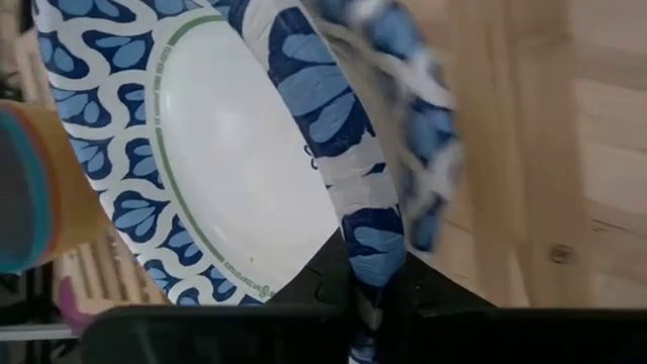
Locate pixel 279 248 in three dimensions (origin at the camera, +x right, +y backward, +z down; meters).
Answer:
(-0.024, -0.165, 0.033)

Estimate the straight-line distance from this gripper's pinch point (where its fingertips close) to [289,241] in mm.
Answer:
59

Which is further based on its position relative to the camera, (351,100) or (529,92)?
(529,92)

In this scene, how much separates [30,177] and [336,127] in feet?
0.740

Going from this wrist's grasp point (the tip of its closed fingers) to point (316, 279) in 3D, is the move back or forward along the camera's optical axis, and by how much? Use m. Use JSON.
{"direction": "back", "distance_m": 0.041}

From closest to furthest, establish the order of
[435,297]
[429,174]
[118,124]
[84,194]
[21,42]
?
[435,297], [429,174], [118,124], [84,194], [21,42]

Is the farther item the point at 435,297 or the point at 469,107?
the point at 469,107

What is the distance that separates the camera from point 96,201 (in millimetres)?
219

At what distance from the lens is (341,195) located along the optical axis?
0.228 feet

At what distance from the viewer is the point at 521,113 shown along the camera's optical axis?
5.17 inches

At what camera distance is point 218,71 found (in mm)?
151

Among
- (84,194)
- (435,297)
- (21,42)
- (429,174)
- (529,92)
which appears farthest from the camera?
(21,42)

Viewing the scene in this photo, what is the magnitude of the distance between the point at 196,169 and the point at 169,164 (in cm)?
1.7

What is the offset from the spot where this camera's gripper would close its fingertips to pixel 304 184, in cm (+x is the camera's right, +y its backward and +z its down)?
(-2.0, -3.9, -1.8)

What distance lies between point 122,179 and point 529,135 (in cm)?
19.7

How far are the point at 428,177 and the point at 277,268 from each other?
9.7cm

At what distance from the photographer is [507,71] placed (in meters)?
0.131

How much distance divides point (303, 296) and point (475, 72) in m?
0.121

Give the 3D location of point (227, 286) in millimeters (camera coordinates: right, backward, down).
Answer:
(-53, -176, 55)

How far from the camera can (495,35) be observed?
13.0 centimetres

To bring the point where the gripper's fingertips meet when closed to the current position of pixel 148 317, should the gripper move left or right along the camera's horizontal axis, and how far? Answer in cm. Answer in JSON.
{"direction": "left", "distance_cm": 2.9}

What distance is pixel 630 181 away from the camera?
249 mm

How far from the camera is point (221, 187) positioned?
175 millimetres

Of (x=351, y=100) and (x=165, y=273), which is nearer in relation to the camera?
(x=351, y=100)

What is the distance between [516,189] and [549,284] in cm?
4.3

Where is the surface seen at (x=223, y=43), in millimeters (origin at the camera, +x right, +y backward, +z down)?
(-45, -142, -61)

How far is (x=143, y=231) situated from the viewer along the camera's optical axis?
0.577 ft
